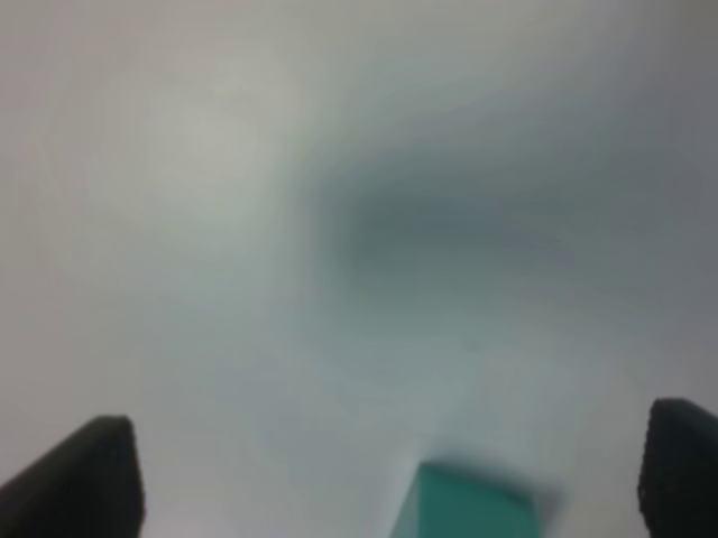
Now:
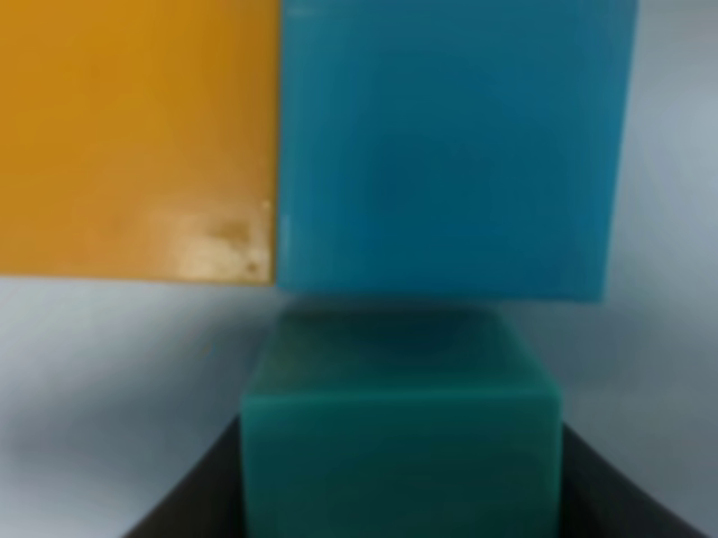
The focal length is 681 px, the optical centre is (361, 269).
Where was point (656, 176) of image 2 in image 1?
out of view
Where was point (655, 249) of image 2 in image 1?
out of view
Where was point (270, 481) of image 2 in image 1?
out of view
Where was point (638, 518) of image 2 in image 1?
on the gripper
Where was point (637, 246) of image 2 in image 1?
out of view
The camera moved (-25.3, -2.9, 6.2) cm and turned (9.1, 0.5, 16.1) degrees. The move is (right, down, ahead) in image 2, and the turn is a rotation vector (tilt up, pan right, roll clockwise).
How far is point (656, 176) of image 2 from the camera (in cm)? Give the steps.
Match in image 1: out of view, so can't triangulate
Depth by eye ≈ 12.0 cm
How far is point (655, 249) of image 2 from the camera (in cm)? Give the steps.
Match in image 1: out of view, so can't triangulate
Depth by eye ≈ 12.2 cm
